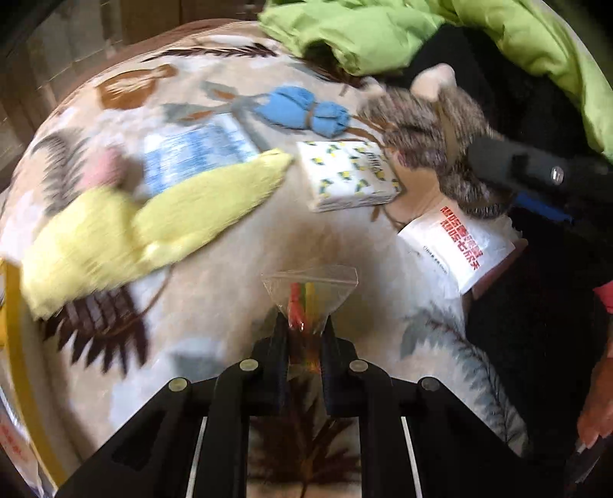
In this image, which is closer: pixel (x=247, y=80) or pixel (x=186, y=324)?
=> pixel (x=186, y=324)
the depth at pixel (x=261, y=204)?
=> 165 millimeters
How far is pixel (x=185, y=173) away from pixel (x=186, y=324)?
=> 106 millimeters
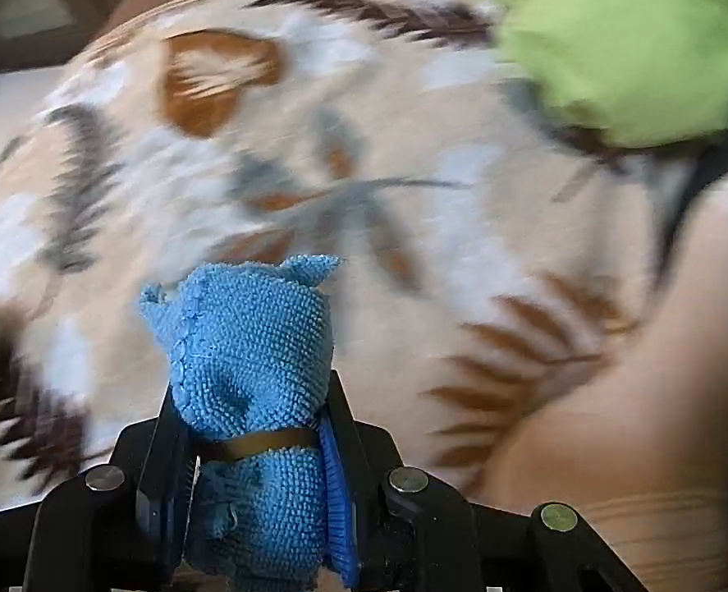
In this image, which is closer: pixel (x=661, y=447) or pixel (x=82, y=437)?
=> pixel (x=661, y=447)
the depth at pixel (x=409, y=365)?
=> 240 millimeters
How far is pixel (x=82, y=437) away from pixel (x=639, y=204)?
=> 319 millimeters
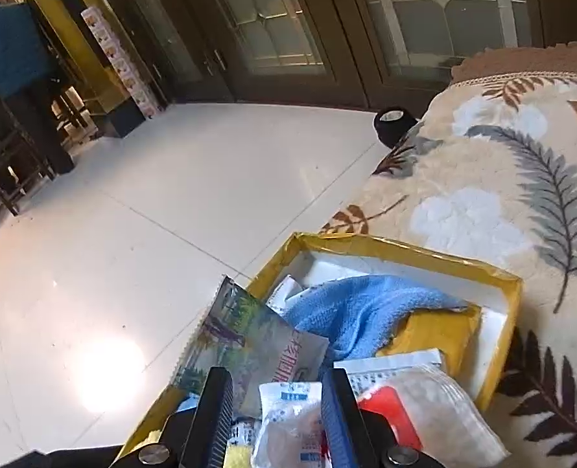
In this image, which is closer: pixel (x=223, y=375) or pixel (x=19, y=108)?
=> pixel (x=223, y=375)
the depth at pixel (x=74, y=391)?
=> 910 millimeters
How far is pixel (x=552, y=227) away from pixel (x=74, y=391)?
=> 1108 millimeters
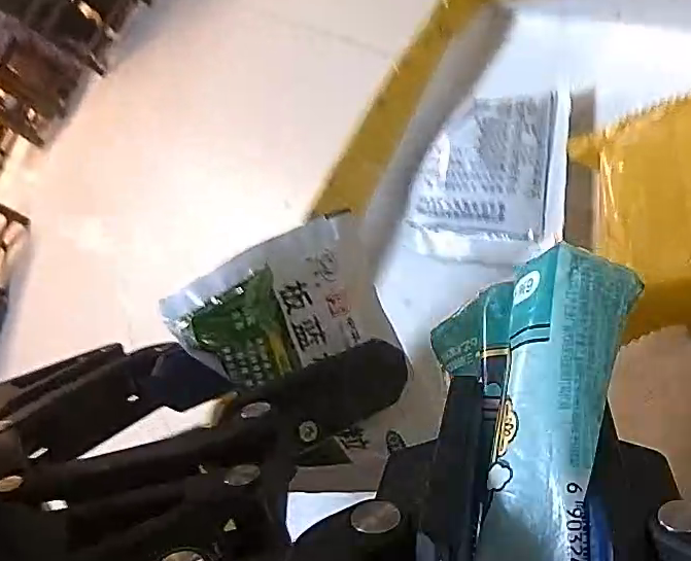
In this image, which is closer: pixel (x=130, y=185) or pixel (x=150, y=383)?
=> pixel (x=150, y=383)
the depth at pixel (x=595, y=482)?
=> 84 millimeters
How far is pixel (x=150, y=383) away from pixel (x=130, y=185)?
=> 1693 millimeters
